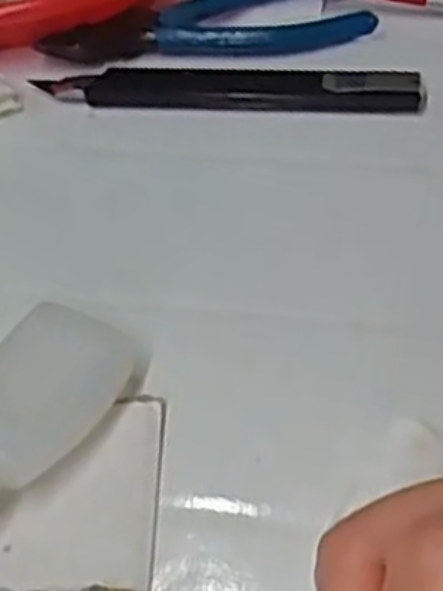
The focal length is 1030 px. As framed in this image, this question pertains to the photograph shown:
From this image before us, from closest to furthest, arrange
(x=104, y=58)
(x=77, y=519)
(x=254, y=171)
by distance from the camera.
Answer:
(x=77, y=519) < (x=254, y=171) < (x=104, y=58)

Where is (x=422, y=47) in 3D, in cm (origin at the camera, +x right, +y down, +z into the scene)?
(7.6, -9.4, 38.2)

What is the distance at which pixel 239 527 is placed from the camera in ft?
0.886

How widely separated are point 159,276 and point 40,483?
0.078 meters

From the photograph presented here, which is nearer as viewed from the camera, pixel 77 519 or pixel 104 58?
pixel 77 519

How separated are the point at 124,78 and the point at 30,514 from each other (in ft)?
0.552

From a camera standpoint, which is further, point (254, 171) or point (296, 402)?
point (254, 171)

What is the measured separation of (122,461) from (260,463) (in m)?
0.038

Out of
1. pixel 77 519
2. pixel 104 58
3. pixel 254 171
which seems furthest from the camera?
pixel 104 58

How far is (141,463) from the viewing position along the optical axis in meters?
0.287

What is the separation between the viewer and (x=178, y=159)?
0.360 meters

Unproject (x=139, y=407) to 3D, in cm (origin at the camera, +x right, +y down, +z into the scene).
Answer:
(-2.3, 3.1, 29.8)

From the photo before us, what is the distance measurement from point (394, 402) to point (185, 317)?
70 mm

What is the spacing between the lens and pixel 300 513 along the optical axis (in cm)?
27.0

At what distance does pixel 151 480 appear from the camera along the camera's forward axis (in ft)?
0.930

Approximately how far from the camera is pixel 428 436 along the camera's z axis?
0.906 feet

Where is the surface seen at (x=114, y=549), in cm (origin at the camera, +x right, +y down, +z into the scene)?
(-2.7, 6.5, 27.3)

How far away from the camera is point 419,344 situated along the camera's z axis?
300 mm

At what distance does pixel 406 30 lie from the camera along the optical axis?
0.391 metres

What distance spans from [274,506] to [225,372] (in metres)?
0.046

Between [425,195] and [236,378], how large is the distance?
9.2 centimetres

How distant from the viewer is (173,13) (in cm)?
39.6
